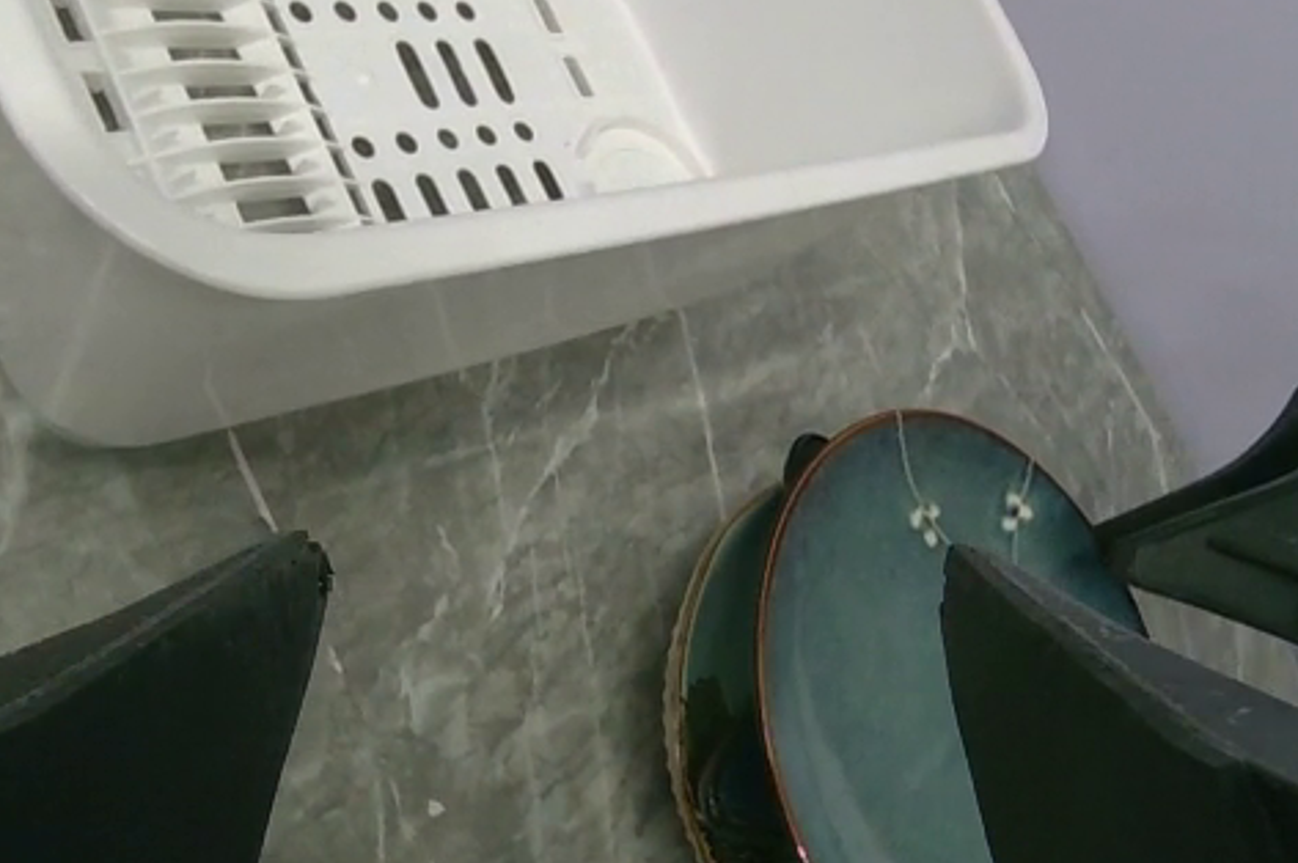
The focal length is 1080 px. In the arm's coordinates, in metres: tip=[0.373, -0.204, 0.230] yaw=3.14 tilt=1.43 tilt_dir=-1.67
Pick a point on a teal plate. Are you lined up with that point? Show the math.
Teal plate: at (922, 732)
Spot straight below the gripper: (218, 803)
Gap right in the picture ~ 0.208 m
Gap up in the picture ~ 0.037 m
Picture right, in the arm's axes = (cos(yaw), sin(yaw)) = (cos(3.14), sin(3.14)) = (-1.000, 0.002)
Picture up, in the arm's axes = (-sin(yaw), cos(yaw)) = (-0.002, -1.000)
Move = gap right * picture right + gap up * picture up = 0.208 * (-1.000, 0.002) + 0.037 * (-0.002, -1.000) = (-0.208, -0.037) m
Target = tip + move = (0.373, -0.204) + (-0.208, -0.037) = (0.165, -0.241) m
Distance to move = sqrt((-0.208)**2 + (-0.037)**2) = 0.211 m
Lined up (within 0.02 m)? 0.211 >= 0.02, so no
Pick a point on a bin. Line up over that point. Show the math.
Bin: at (485, 72)
Spot straight below the gripper: (218, 803)
Gap right in the picture ~ 0.035 m
Gap up in the picture ~ 0.284 m
Picture right, in the arm's axes = (cos(yaw), sin(yaw)) = (cos(3.14), sin(3.14)) = (-1.000, 0.002)
Picture up, in the arm's axes = (-sin(yaw), cos(yaw)) = (-0.002, -1.000)
Move = gap right * picture right + gap up * picture up = 0.035 * (-1.000, 0.002) + 0.284 * (-0.002, -1.000) = (-0.036, -0.284) m
Target = tip + move = (0.373, -0.204) + (-0.036, -0.284) = (0.337, -0.488) m
Distance to move = sqrt((-0.036)**2 + (-0.284)**2) = 0.286 m
Already lined up (within 0.02 m)? 0.286 >= 0.02, so no
